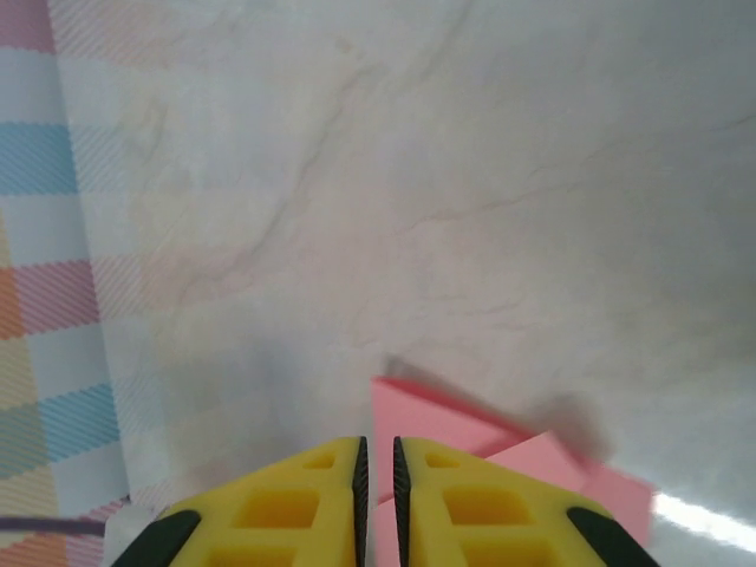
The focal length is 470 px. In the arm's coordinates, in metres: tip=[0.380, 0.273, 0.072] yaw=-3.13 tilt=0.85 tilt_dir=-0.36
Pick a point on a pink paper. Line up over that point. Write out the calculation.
Pink paper: pixel (539, 457)
Where the gripper would land: (535, 377)
Error right in the image ≈ 0.005 m
Error up in the image ≈ -0.023 m
Image right, in the arm's axes = (cos(yaw), sin(yaw)) = (cos(-3.13), sin(-3.13)) = (-1.000, -0.012)
Image up, in the arm's axes = (-sin(yaw), cos(yaw)) = (0.012, -1.000)
Move = error right × image right + error up × image up = 0.005 × (-1.000, -0.012) + (-0.023) × (0.012, -1.000) = (-0.005, 0.023) m
Target = tip + move = (0.380, 0.273) + (-0.005, 0.023) = (0.375, 0.296) m
Distance to move = √((-0.005)² + 0.023²) = 0.024 m
Lined up before moving (within 0.02 m)? 0.024 ≥ 0.02, so no
